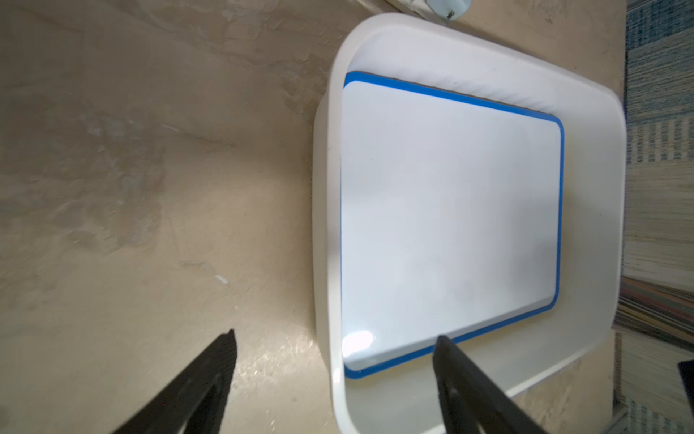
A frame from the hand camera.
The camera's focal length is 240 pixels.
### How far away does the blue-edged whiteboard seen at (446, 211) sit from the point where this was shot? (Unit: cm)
Around 22.6 centimetres

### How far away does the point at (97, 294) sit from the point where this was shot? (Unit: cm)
Around 14.4 centimetres

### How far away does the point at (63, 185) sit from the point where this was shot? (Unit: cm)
Around 13.6 centimetres

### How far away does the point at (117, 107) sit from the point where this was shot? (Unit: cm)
Around 14.4 centimetres

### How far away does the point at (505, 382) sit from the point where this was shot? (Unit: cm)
Around 19.7 centimetres

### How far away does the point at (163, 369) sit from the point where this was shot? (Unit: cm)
Around 15.8 centimetres

